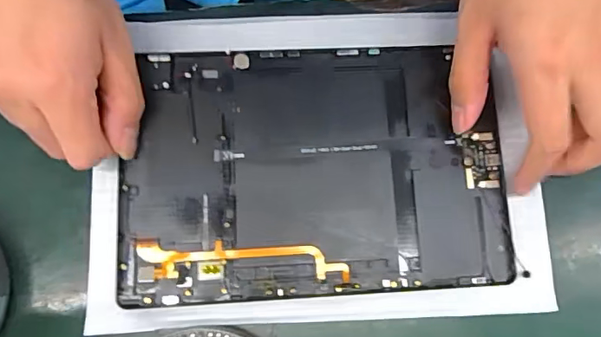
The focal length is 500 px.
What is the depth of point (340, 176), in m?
0.306
